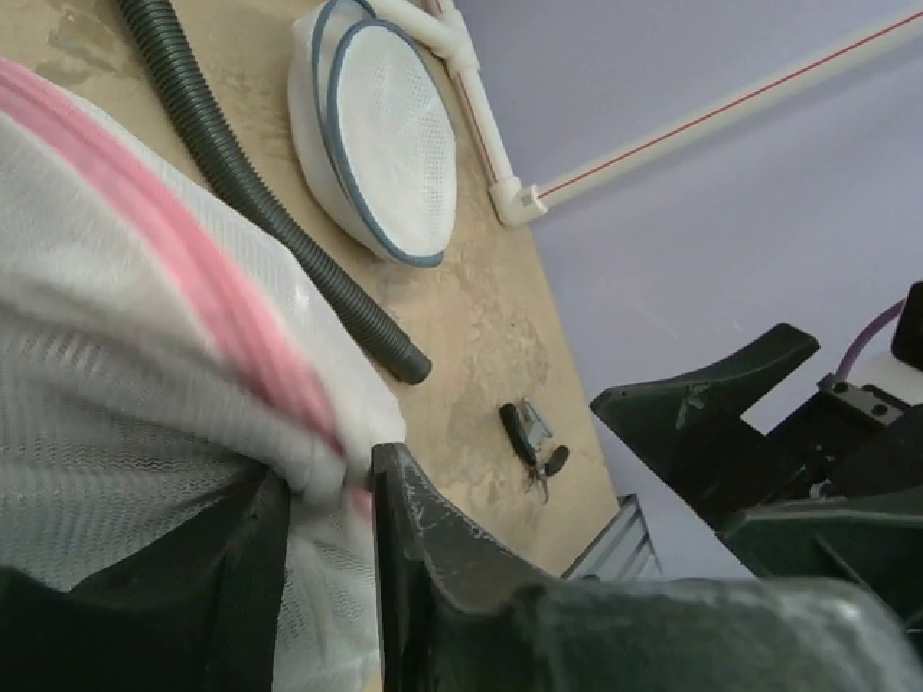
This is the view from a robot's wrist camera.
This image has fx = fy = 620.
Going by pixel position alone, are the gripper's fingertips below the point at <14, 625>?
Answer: No.
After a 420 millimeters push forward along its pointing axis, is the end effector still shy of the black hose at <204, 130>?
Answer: no
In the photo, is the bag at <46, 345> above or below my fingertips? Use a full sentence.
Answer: The bag at <46, 345> appears above the fingertips in the photo.
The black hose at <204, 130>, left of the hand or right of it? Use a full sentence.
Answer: From the hand's current position, the black hose at <204, 130> is to the left.
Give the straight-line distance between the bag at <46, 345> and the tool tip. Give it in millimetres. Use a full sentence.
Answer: The distance separating the bag at <46, 345> from the fingertips is 68 millimeters.
